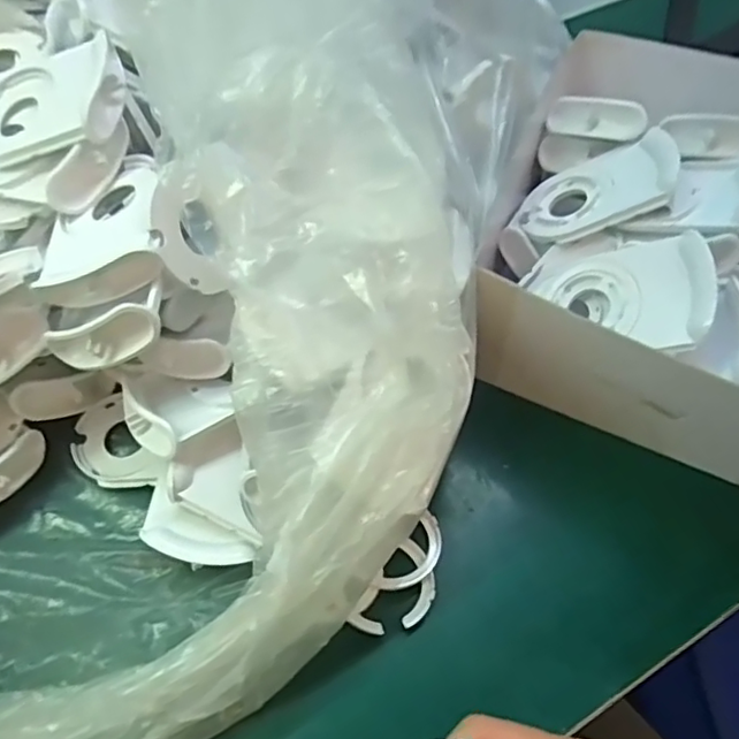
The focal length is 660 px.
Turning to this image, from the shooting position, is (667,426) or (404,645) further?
(667,426)

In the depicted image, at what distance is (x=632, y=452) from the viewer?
36.7 cm

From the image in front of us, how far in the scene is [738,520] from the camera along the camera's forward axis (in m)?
0.348

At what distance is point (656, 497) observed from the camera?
1.188 ft

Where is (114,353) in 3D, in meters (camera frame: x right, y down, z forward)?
(-0.110, -0.006, 0.294)

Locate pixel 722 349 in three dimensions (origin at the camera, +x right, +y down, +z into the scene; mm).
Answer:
(176, -10, 325)

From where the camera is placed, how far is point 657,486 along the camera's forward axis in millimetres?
362

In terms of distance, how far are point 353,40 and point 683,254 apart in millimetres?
174

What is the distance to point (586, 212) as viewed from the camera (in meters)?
0.358

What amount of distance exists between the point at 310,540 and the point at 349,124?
0.551 feet

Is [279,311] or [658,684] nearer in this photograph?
[279,311]

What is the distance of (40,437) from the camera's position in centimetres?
34.6

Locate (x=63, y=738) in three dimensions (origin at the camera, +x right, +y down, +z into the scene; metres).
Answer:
(-0.117, 0.142, 0.250)

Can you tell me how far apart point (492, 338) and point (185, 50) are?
0.637ft

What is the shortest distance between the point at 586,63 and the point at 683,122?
8.2cm

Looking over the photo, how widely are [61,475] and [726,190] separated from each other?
1.254 ft

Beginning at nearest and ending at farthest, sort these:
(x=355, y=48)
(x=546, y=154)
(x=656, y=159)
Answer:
(x=355, y=48), (x=656, y=159), (x=546, y=154)

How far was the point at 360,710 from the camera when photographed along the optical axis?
0.288m

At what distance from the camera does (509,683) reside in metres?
0.295

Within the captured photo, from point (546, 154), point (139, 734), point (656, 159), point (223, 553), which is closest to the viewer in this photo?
point (139, 734)

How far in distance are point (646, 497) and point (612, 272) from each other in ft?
0.429

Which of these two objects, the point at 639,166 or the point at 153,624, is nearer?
the point at 153,624

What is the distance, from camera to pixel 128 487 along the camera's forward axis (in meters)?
0.348
